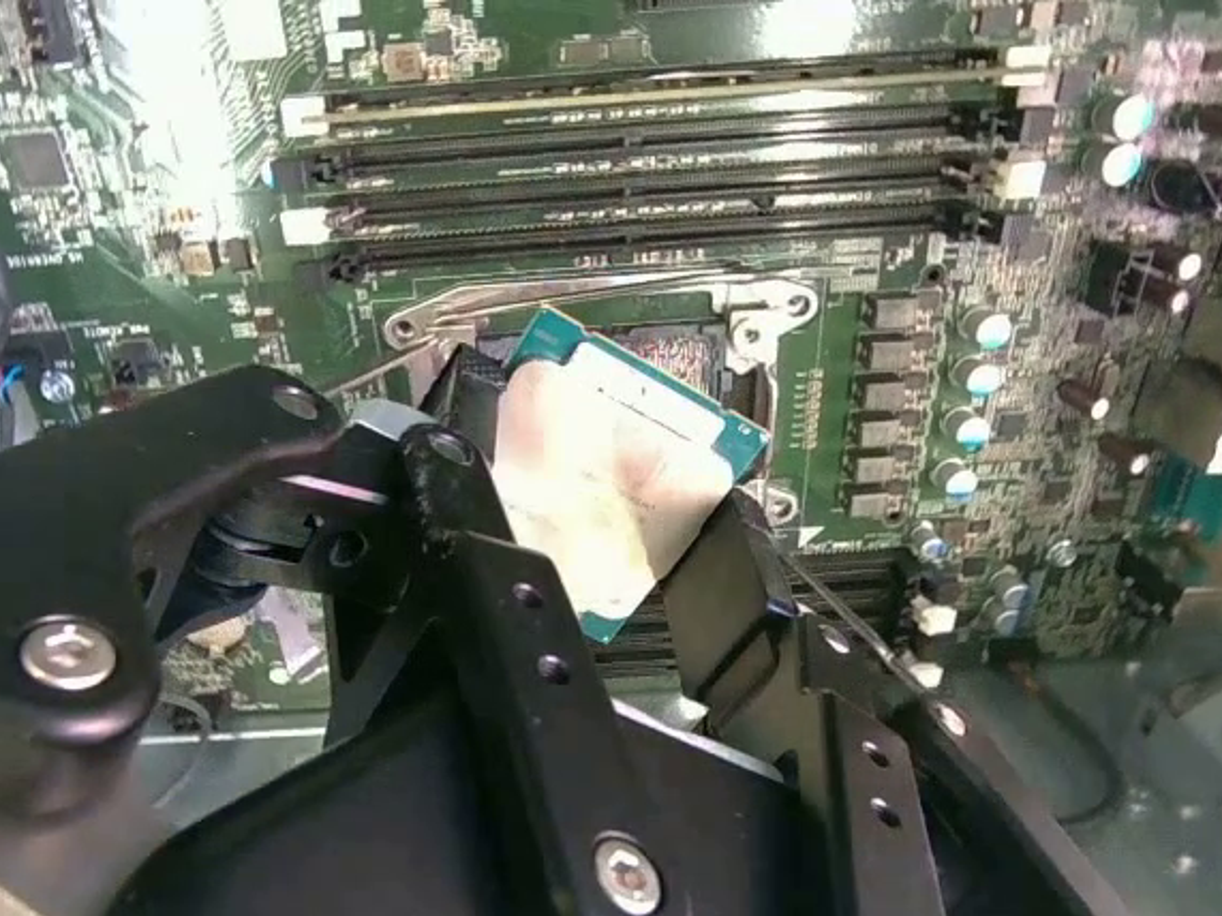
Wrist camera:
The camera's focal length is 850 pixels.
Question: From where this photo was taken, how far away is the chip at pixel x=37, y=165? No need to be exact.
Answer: It's about 7 in away.

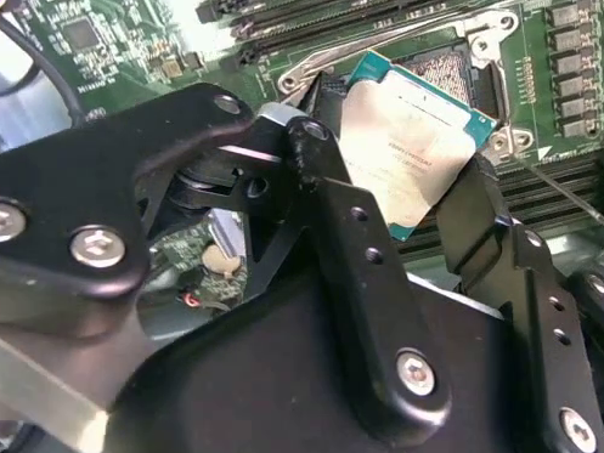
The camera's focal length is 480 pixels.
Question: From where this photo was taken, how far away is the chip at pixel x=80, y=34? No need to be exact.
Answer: It's about 8 in away.

